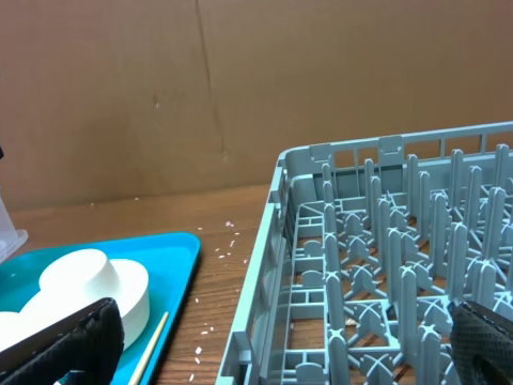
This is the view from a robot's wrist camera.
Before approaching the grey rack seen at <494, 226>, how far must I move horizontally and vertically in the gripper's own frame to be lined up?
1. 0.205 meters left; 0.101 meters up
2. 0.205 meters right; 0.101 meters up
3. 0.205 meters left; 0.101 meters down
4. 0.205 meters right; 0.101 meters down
4
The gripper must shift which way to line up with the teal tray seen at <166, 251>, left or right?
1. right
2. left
2
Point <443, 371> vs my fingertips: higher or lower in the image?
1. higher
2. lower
2
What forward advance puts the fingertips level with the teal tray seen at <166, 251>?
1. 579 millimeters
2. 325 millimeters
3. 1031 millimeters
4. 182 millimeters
2
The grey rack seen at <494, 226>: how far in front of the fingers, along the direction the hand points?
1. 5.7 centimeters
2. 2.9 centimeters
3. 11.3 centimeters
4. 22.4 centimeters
4
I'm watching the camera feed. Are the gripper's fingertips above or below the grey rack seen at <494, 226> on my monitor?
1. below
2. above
1
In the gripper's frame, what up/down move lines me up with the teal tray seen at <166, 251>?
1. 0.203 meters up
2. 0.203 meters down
2
